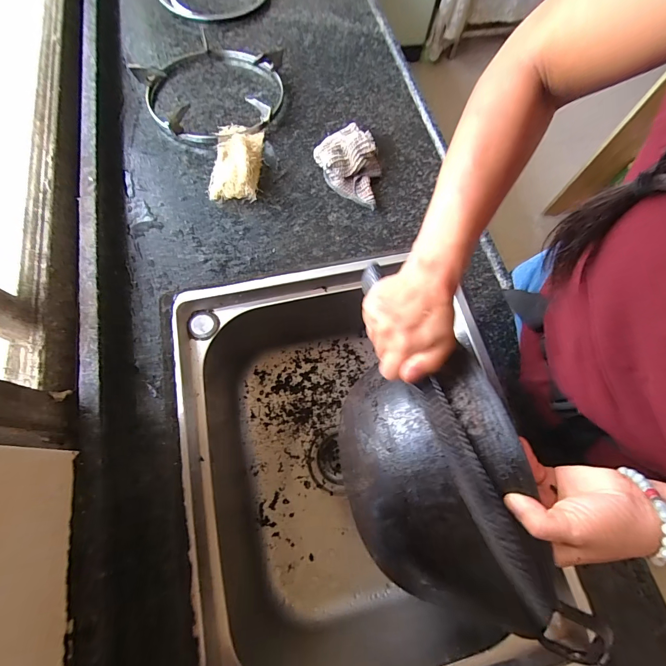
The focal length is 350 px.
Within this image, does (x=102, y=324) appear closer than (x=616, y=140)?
Yes

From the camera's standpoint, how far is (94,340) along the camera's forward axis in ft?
1.255

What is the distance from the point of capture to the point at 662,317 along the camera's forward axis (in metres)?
0.212

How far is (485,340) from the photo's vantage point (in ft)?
1.504

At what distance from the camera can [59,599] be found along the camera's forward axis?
0.283m

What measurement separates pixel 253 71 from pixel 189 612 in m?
0.810

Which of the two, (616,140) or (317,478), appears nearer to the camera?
(317,478)

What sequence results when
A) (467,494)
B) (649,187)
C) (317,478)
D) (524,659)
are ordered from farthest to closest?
(317,478) → (524,659) → (467,494) → (649,187)

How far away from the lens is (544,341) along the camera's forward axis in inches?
14.22

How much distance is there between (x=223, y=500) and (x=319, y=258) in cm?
45.4

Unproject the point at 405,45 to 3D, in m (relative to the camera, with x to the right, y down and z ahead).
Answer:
(0.386, -1.526, 1.839)

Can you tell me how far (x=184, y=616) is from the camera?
33.4cm

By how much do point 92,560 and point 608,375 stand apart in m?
0.469

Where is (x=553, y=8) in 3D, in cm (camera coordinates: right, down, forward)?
(16.8, -24.8, 26.4)

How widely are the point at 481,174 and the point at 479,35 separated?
84.36 inches

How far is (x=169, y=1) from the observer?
726mm

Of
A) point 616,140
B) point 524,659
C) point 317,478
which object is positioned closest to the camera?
point 524,659

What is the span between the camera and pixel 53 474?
29.7 cm

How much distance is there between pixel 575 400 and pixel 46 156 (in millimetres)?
681

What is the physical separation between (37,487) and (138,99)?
24.58 inches

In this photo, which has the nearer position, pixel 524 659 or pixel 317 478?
pixel 524 659

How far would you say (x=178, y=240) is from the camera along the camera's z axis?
487 millimetres

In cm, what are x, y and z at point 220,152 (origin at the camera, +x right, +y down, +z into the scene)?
(-17.3, -27.8, 53.1)
